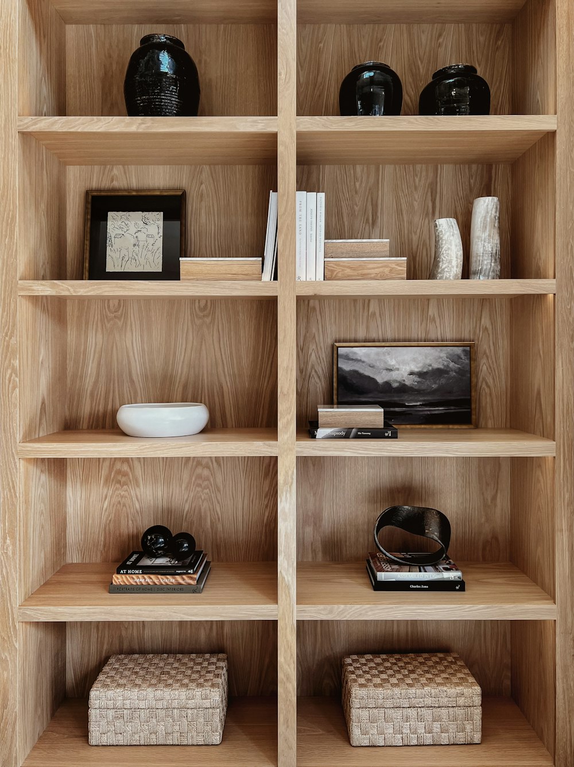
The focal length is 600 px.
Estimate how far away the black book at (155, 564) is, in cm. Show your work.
Edges: (119, 565), (202, 563)
True size ≈ 23.6 cm
Size in pixels = sqrt((202 - 119)^2 + (565 - 563)^2) = 83 px
Depth = focal length * true size / size in pixels = 600 * 23.6 / 83 = 170.6 cm
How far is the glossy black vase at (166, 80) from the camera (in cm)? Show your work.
Edges: (158, 33), (158, 117)
True size ≈ 23.1 cm
Size in pixels = 117 - 33 = 84 px
Depth = focal length * true size / size in pixels = 600 * 23.1 / 84 = 165.0 cm
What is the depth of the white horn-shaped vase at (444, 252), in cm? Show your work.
Edges: (450, 217), (445, 280)
True size ≈ 17.8 cm
Size in pixels = sqrt((450 - 445)^2 + (280 - 217)^2) = 63 px
Depth = focal length * true size / size in pixels = 600 * 17.8 / 63 = 169.5 cm
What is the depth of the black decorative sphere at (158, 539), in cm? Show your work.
Edges: (156, 525), (156, 557)
True size ≈ 9.6 cm
Size in pixels = 557 - 525 = 32 px
Depth = focal length * true size / size in pixels = 600 * 9.6 / 32 = 180.0 cm
